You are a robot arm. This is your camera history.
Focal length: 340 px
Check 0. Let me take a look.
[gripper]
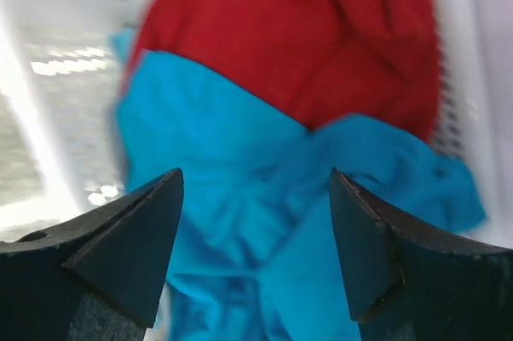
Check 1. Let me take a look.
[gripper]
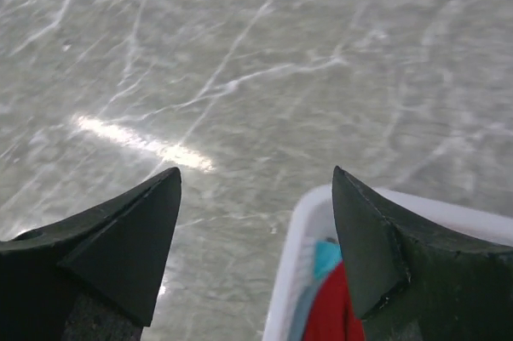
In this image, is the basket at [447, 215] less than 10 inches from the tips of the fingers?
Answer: yes
